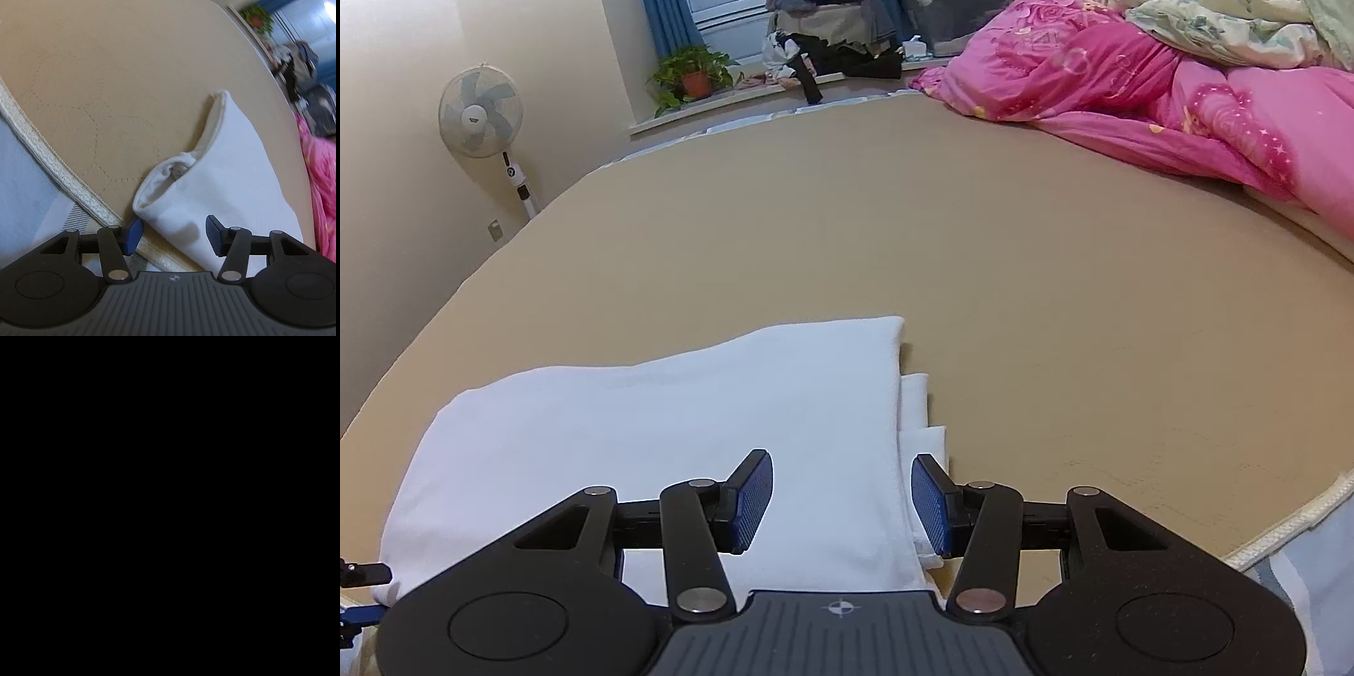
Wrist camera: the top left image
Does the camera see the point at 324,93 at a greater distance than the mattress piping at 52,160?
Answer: yes
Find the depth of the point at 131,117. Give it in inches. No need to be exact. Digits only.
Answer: 7
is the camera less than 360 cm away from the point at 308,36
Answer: yes
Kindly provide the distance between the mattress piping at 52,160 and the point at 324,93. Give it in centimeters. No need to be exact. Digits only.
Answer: 268
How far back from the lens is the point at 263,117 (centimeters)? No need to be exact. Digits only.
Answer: 54
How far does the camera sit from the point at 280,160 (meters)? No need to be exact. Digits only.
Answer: 0.53
